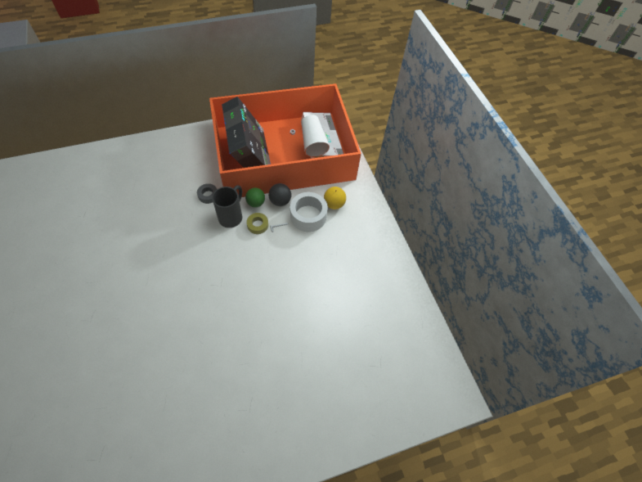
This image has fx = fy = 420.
From this vantage point, how far off is the ball at (280, 195)? Give it in millimeters. Digits only. Answer: 1196
the depth at the mug at (231, 212)? Give it in millimeters. Digits only. Answer: 1143
Camera-to-point at (209, 304) range? Give it in millimeters. Digits only. Answer: 1084
Of the point at (431, 358) and the point at (209, 198), which one is farther from the camera? Answer: point at (209, 198)
Distance of the point at (250, 147) from camera < 680 mm? Answer: no
